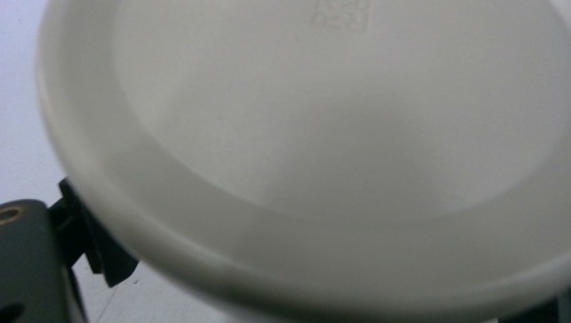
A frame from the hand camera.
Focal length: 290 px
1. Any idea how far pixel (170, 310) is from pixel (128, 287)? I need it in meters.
approx 0.027 m
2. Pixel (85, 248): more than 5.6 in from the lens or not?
No.
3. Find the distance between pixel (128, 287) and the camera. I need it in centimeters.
The depth is 16.0 cm.
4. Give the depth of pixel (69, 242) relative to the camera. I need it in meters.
0.069 m.
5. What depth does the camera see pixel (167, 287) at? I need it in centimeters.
The camera is 16.0 cm from pixel (167, 287).
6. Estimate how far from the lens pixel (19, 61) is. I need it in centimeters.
It's about 22.9 cm away.
